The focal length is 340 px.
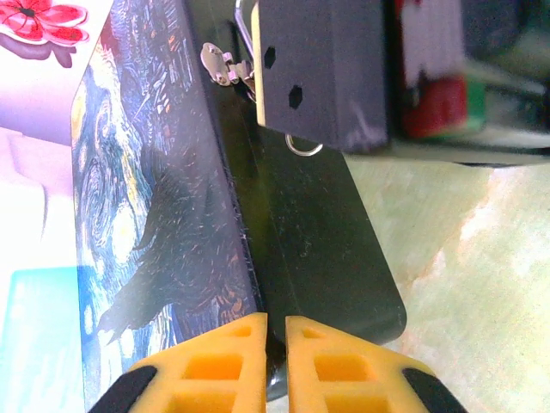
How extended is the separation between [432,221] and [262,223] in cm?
8.6

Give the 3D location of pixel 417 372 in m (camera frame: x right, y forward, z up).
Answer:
(0.026, 0.061, -0.030)

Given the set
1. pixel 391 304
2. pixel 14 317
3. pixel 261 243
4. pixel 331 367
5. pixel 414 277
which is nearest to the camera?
pixel 331 367

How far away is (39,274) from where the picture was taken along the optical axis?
242mm

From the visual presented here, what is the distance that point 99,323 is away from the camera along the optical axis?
18.6 centimetres

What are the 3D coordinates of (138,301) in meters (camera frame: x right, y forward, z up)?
(-0.060, 0.147, -0.042)

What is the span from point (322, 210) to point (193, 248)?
1.80 inches

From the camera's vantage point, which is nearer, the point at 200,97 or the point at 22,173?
the point at 200,97

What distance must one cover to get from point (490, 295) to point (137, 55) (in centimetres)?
18.4

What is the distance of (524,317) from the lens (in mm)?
120

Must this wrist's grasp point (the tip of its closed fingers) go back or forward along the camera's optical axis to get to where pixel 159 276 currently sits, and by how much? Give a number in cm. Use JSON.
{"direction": "forward", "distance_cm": 3.7}

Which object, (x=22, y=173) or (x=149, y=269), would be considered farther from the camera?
(x=22, y=173)

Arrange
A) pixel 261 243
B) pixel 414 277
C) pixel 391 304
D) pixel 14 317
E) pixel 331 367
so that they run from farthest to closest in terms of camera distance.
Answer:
pixel 14 317
pixel 414 277
pixel 391 304
pixel 261 243
pixel 331 367

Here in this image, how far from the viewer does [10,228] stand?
0.712ft

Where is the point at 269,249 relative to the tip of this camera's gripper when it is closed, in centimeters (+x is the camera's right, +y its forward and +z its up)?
(-0.3, 0.1, 1.7)

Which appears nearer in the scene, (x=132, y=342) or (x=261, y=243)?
(x=261, y=243)

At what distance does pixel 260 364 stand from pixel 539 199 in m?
0.117

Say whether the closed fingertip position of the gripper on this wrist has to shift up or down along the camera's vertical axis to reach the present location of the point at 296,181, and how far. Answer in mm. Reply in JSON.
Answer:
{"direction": "up", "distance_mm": 38}

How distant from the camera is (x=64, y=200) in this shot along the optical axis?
244 millimetres

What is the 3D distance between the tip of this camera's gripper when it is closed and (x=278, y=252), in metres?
0.017

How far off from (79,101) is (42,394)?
246mm

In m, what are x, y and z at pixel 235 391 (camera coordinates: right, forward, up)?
(-0.007, 0.056, -0.031)

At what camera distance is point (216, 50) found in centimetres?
11.7

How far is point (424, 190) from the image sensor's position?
150mm

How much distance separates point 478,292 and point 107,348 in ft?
0.583

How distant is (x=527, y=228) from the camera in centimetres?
12.2

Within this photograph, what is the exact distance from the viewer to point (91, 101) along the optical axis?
0.214 meters
